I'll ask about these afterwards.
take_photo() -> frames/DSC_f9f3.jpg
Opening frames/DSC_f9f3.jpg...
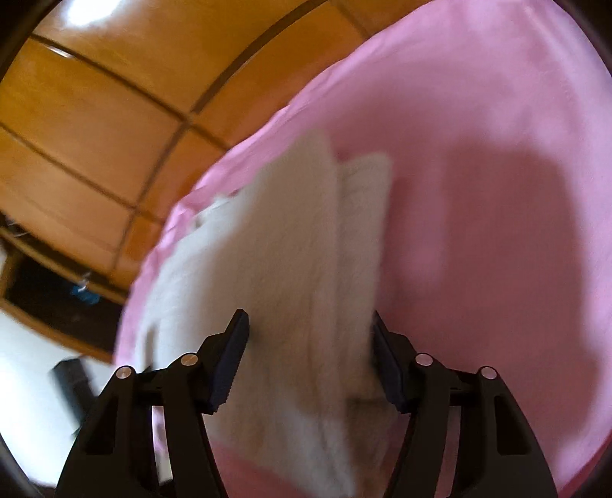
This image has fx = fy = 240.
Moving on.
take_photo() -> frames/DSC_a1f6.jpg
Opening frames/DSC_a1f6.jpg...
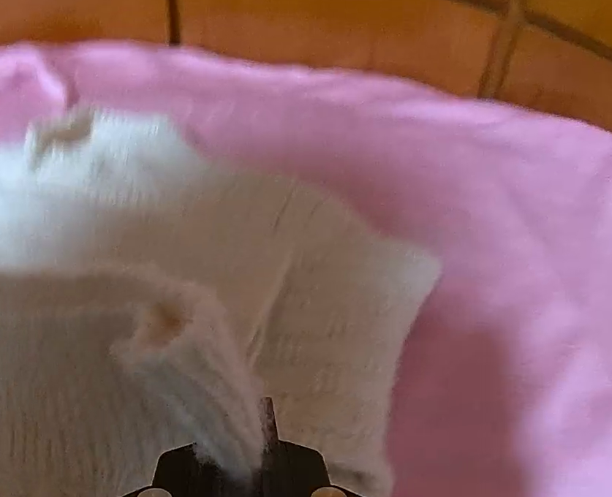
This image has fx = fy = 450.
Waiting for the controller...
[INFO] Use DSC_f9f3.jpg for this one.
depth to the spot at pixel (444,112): 148 mm.
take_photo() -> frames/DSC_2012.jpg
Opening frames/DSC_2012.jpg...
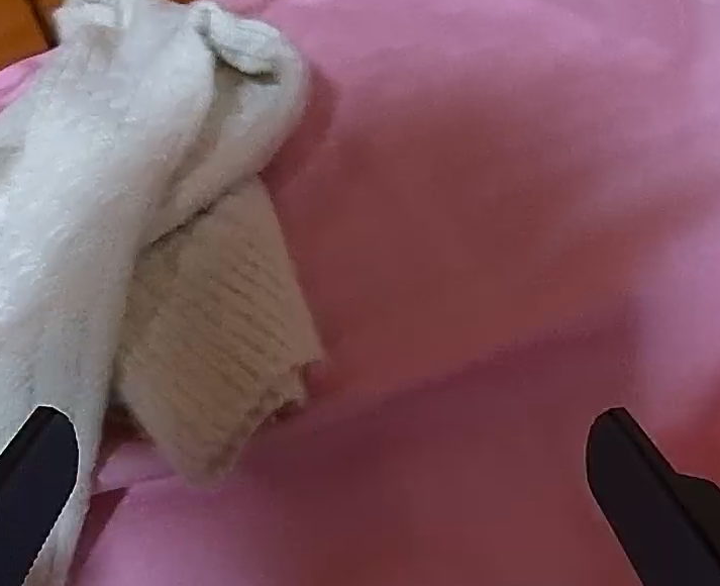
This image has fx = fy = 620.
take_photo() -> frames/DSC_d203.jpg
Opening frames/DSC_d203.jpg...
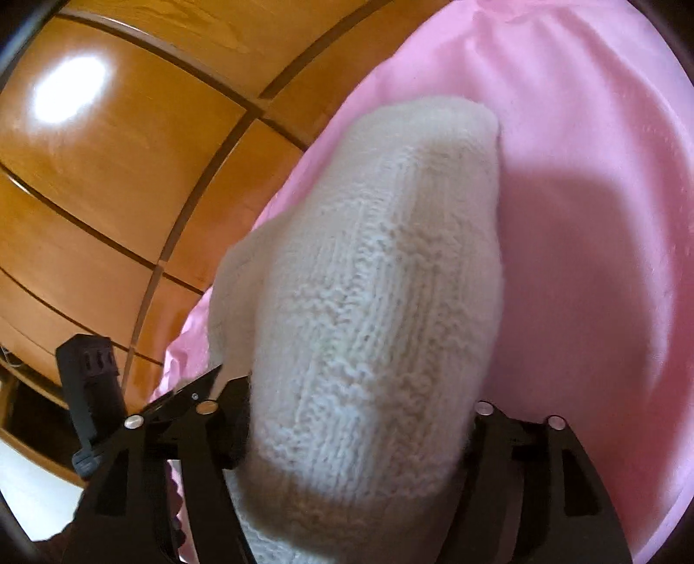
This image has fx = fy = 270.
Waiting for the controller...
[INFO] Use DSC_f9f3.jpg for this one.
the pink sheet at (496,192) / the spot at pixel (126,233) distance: 1001 mm.
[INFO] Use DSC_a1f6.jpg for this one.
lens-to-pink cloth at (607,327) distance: 294 mm.
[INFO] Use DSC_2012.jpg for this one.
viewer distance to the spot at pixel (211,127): 321 mm.
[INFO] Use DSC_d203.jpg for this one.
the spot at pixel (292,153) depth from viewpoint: 451 mm.
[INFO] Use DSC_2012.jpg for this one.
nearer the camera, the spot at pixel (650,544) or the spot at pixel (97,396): The spot at pixel (650,544).
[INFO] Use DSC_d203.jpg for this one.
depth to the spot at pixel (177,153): 381 mm.
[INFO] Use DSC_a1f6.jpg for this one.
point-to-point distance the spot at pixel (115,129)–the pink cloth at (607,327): 450 mm.
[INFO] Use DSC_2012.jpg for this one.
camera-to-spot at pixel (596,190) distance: 276 mm.
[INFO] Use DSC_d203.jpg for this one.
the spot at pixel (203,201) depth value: 464 mm.
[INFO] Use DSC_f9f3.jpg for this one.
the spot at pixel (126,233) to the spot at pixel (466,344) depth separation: 605 mm.
